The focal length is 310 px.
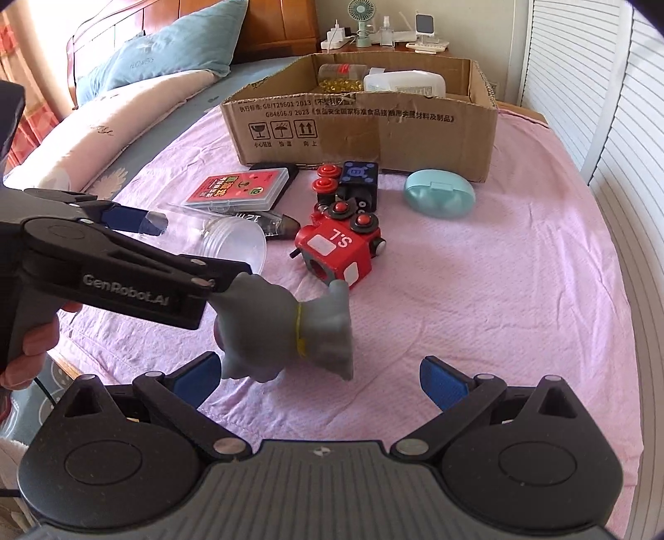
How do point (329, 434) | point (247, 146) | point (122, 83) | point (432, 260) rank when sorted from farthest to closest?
point (122, 83) → point (247, 146) → point (432, 260) → point (329, 434)

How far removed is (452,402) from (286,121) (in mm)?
255

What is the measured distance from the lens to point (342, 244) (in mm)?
185

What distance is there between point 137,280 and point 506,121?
45.6cm

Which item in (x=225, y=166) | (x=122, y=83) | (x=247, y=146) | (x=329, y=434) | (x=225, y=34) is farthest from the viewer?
(x=122, y=83)

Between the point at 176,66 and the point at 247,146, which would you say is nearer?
the point at 247,146

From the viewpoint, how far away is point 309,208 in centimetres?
25.2

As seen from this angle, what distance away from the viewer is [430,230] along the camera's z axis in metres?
0.221

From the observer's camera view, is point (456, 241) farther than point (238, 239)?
Yes

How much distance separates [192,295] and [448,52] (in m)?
1.214

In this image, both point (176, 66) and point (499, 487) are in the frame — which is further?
point (176, 66)

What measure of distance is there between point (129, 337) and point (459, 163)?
299 mm

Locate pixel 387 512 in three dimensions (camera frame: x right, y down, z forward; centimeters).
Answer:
(1.1, 3.6, 3.9)

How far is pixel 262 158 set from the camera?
29.4 cm

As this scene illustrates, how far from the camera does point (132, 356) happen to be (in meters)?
0.187

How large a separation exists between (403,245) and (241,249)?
0.112m

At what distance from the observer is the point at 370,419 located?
0.484ft

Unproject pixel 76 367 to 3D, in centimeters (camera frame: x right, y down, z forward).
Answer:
(-19.7, 6.6, 18.4)

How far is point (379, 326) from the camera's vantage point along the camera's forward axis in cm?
18.0

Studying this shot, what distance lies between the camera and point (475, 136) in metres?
0.204

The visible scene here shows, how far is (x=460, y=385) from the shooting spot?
3.74 inches

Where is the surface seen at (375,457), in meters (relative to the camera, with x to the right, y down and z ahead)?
(0.011, 0.034, 0.053)

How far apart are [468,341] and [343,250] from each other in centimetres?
9.2
